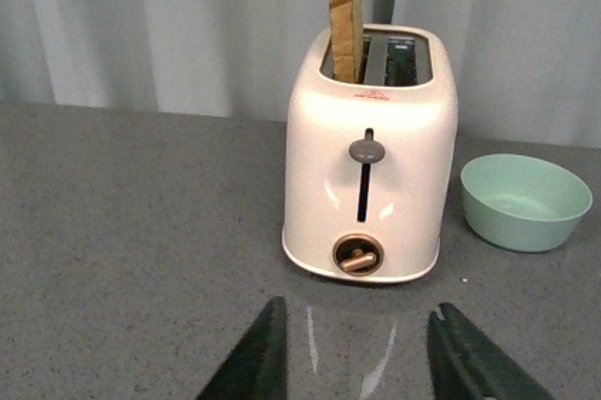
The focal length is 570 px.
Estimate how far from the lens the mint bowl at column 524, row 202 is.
Approx. 59.3 centimeters.
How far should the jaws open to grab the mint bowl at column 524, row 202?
Approx. 11.8 centimeters.
